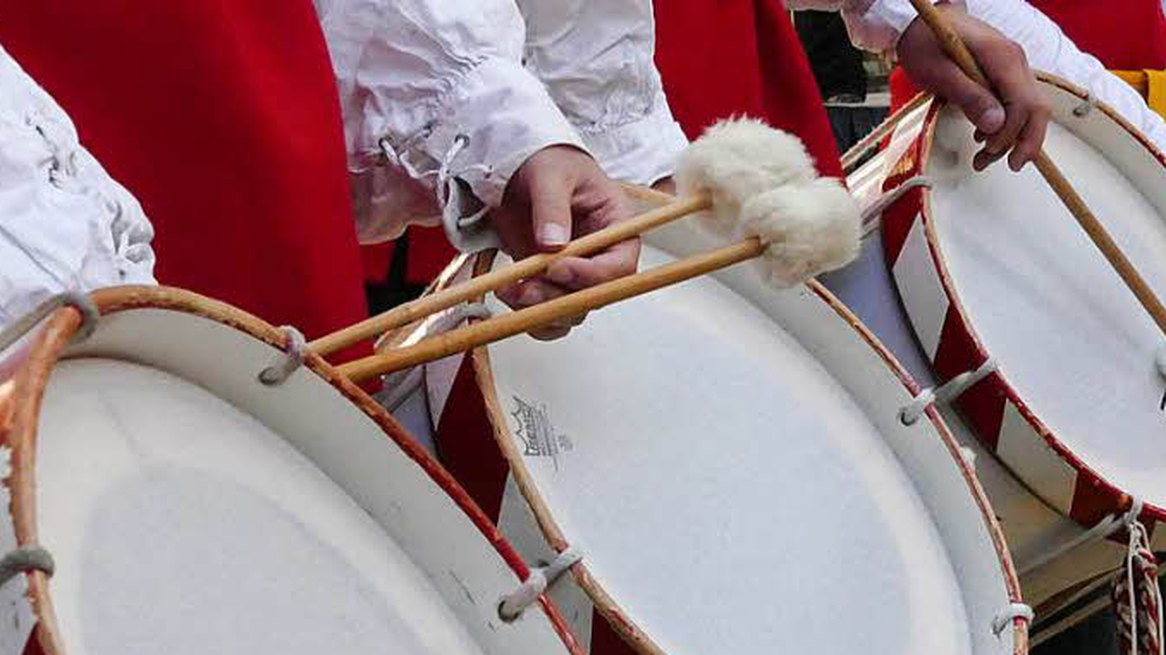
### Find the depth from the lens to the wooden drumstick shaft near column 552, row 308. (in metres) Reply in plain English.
Relative to the camera, the wooden drumstick shaft near column 552, row 308 sits at a depth of 1.804 m.

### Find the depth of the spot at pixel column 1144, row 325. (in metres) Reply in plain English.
Relative to the camera, the spot at pixel column 1144, row 325 sits at a depth of 2.535 m.

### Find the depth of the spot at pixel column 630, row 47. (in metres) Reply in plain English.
Relative to the camera, the spot at pixel column 630, row 47 sits at a depth of 2.441 m.

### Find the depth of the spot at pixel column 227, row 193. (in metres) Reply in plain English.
Relative to the camera, the spot at pixel column 227, row 193 sits at a depth of 1.968 m.

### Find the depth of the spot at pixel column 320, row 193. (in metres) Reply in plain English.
Relative to the camera, the spot at pixel column 320, row 193 sits at a depth of 2.016 m.

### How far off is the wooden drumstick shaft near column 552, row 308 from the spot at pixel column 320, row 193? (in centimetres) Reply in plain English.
Going straight from the spot at pixel column 320, row 193 to the wooden drumstick shaft near column 552, row 308 covers 27.5 cm.

